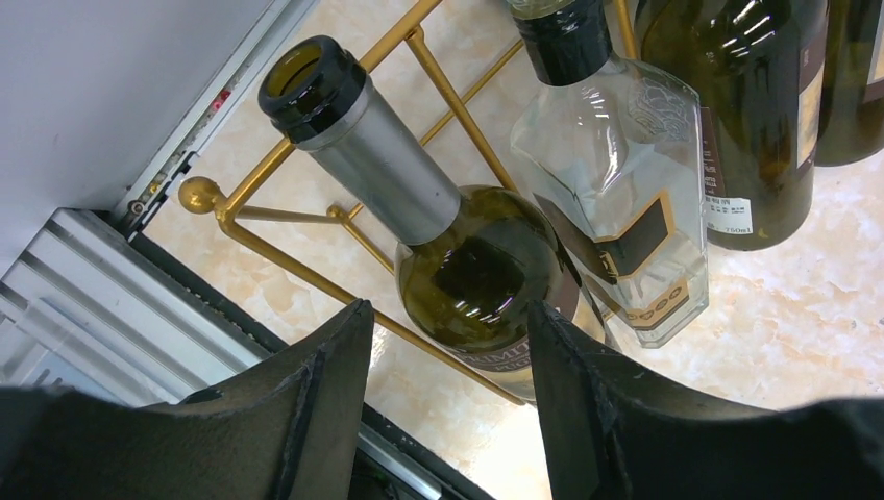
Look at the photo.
Q: how far are the fingertips from the wine bottle at (741,47)?
1) 26.7 cm 2) 16.3 cm 3) 9.9 cm
2
